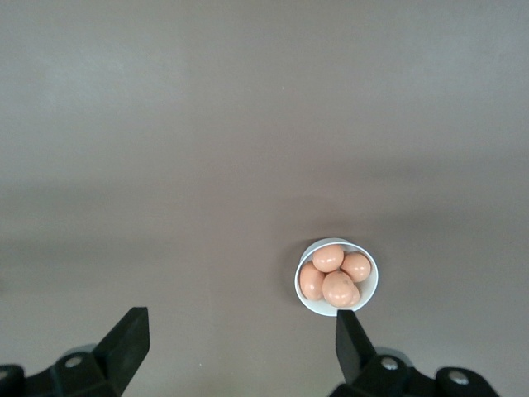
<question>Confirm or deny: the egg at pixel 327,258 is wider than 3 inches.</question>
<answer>No</answer>
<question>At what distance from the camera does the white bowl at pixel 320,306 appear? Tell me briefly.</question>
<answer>Close to 18.3 inches.</answer>
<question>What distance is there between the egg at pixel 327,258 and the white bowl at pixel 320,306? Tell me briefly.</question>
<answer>Roughly 3.1 inches.</answer>
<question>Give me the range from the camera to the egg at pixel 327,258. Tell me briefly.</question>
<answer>Somewhere near 17.3 inches.</answer>
